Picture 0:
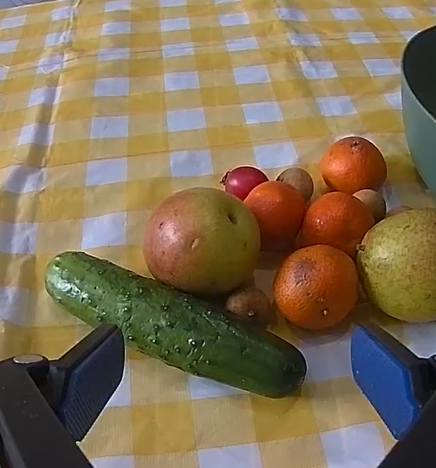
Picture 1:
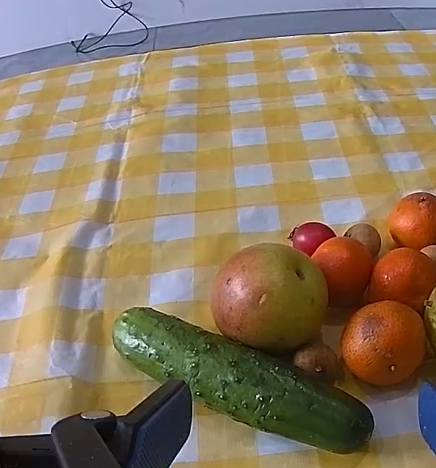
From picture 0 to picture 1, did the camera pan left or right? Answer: left
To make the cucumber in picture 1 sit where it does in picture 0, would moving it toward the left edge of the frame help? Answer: yes
